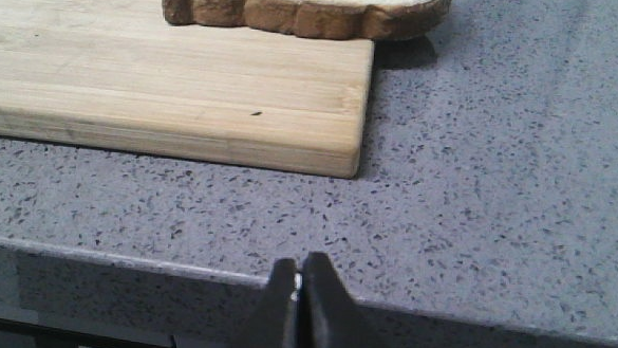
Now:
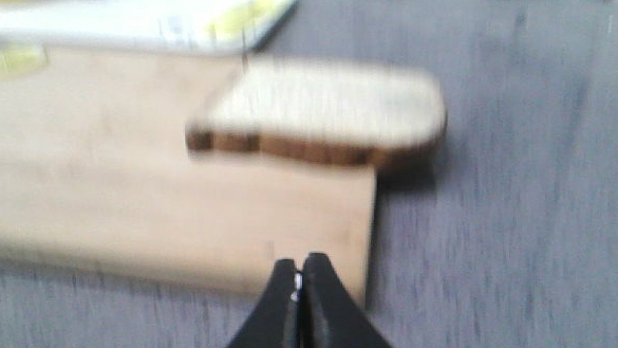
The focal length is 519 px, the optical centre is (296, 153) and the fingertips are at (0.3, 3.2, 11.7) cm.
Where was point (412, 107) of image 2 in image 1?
out of view
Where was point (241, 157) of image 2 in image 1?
[224, 26]
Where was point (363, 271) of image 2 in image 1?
[358, 135]
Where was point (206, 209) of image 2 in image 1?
[186, 77]
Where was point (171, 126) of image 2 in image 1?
out of view
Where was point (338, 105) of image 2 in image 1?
out of view
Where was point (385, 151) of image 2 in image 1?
[384, 16]
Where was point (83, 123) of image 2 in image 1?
out of view
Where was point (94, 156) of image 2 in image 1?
[63, 24]
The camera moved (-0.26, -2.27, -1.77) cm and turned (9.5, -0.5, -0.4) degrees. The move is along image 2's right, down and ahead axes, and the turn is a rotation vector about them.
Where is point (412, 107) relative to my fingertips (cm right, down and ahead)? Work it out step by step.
Match in image 1: out of view, so can't triangulate
Depth: about 30.5 cm
Right of the camera = (x - centre x) * depth / focal length = (412 - 296) * 30.5 / 519 = 6.8 cm
Down from the camera = (y - centre y) * depth / focal length = (107 - 153) * 30.5 / 519 = -2.7 cm
Offset = (right, down, depth) - fingertips = (6.8, -2.7, 30.5) - (0.3, 3.2, 11.7) = (6.5, -5.9, 18.8) cm
Between the fingers? no
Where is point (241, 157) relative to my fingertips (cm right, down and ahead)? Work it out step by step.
Match in image 1: (224, 26)
Lens distortion: small
Without the rotation = (224, 26) rotated by (-9.5, 0.5, 0.4) degrees = (231, 114)
Parallax in y = 114 - 157 = -43 px
Pixels from centre = 114 - 153 = -39 px
Depth = (focal length * move down - pixels from centre * move ahead) / parallax = (519 * (-2.27) - (-39) * (-1.77)) / (-43) = (-1178.13 - 69.03) / (-43) = -1247.16 / (-43) = 29.0 cm
Right of the camera = (x - centre x) * depth / focal length = (241 - 296) * 29.0 / 519 = -3.1 cm
Down from the camera = (y - centre y) * depth / focal length = (157 - 153) * 29.0 / 519 = 0.2 cm
Offset = (right, down, depth) - fingertips = (-3.1, 0.2, 29.0) - (0.3, 3.2, 11.7) = (-3.4, -3.0, 17.3) cm
Between the fingers? no
